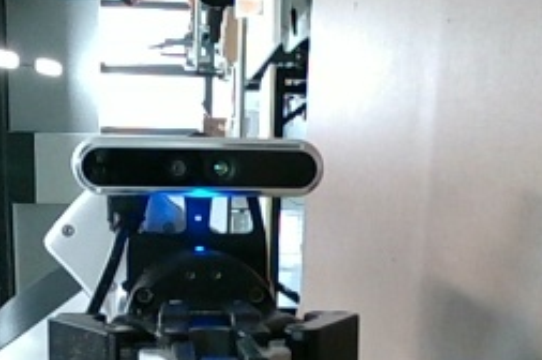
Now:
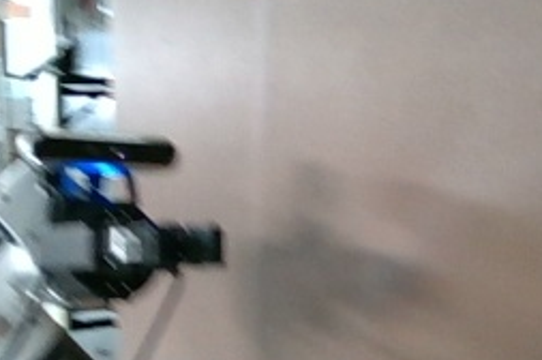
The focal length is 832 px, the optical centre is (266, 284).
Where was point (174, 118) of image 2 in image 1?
[359, 79]
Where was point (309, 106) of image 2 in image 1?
[489, 12]
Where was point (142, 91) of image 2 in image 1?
[335, 56]
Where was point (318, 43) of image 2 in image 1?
out of view
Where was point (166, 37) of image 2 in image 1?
out of view
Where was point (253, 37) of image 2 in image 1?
out of view
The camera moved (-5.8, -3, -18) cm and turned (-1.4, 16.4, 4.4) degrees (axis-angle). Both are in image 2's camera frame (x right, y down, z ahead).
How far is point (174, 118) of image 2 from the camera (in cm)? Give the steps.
Same point in image 1: (359, 79)
Lens distortion: small
Corrected for the turn = (359, 79) rotated by (1.4, -16.4, -4.4) degrees = (102, 57)
Shift in x = 102 − 174 = -72 px
Pixels from centre = 102 − 266 = -164 px
Depth = (focal length × move right − pixels from centre × move ahead) ÷ shift = (832 × (-5.8) − (-164) × (-18)) ÷ (-72) = (-4825.6 − 2952) ÷ (-72) = -7777.6 ÷ (-72) = 108.0 cm
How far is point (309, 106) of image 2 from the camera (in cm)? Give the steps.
Same point in image 1: (489, 12)
Lens distortion: small
Corrected for the turn = (489, 12) rotated by (1.4, -16.4, -4.4) degrees = (225, -9)
Shift in y = -9 − 106 = -115 px
Pixels from centre = -9 − 284 = -293 px
Depth = (focal length × move down − pixels from centre × move ahead) ÷ shift = (832 × (-3) − (-293) × (-18)) ÷ (-115) = (-2496 − 5274) ÷ (-115) = -7770 ÷ (-115) = 67.6 cm
